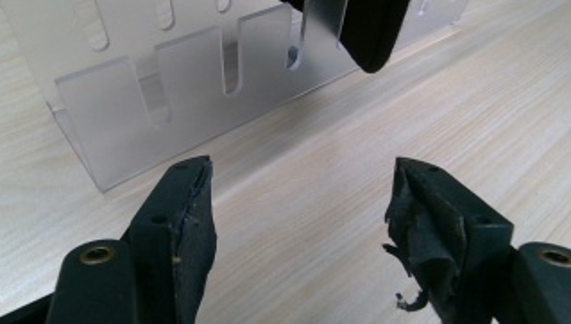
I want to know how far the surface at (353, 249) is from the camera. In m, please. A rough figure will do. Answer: Roughly 0.18 m.
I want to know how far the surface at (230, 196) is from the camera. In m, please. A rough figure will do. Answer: Roughly 0.19 m.
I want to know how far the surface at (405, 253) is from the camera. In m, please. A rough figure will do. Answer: Roughly 0.10 m.
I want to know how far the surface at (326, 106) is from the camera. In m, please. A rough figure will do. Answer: Roughly 0.24 m.
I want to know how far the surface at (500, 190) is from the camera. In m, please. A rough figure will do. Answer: Roughly 0.22 m.
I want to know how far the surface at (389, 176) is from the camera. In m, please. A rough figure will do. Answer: Roughly 0.21 m.
